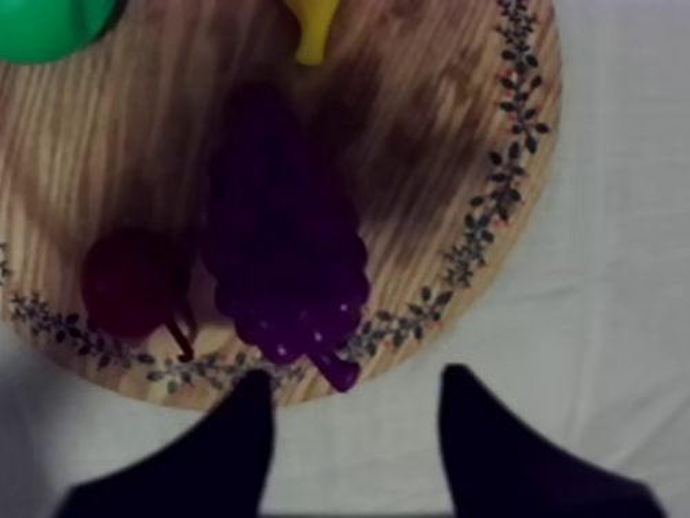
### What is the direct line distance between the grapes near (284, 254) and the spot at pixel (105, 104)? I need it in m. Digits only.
0.104

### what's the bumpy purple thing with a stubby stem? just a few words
a toy bunch of grapes

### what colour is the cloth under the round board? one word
white

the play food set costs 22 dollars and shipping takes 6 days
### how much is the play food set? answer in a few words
22 dollars

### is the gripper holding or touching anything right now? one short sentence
no, the gripper is empty and not touching anything.

